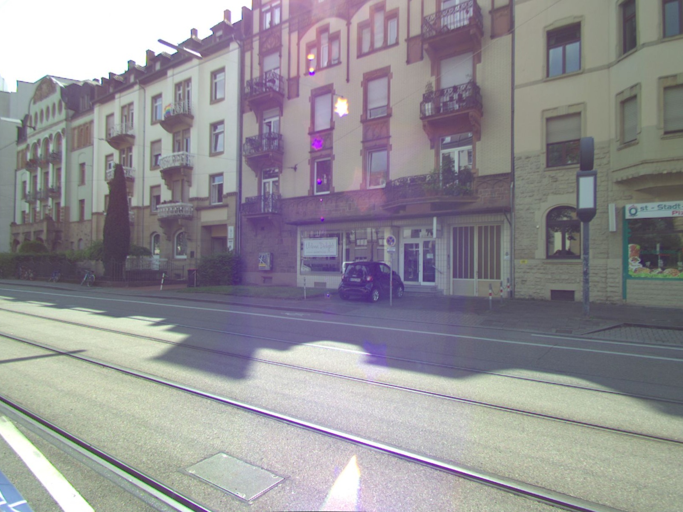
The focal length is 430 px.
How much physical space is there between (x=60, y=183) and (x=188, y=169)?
69.4ft

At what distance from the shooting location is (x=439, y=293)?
19245mm

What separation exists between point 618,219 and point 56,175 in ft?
157

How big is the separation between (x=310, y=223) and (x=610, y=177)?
1322cm

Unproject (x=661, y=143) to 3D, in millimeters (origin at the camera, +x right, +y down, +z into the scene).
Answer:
(10298, -3544, 14250)

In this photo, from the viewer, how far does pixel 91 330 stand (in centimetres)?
930

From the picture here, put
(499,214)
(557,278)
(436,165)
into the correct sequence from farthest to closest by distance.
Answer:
1. (436,165)
2. (499,214)
3. (557,278)

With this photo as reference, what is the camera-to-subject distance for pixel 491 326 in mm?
12060

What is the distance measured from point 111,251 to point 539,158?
23.7 metres

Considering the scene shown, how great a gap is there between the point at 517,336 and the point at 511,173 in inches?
368

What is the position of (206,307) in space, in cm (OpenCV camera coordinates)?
(-521, 193, 1617)

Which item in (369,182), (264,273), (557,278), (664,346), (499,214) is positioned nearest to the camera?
(664,346)

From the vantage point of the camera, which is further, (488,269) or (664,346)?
(488,269)

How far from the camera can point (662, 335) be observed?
1088 cm

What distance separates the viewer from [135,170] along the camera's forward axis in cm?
3382

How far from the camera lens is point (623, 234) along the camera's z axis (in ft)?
51.2

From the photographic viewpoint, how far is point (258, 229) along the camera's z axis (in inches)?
1025

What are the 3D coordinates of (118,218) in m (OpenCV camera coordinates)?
(-13.88, -2.25, 25.77)

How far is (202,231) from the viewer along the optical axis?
29.0m

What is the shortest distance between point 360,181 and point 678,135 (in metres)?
12.5

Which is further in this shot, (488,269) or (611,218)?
(488,269)

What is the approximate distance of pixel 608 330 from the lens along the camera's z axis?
11.3m
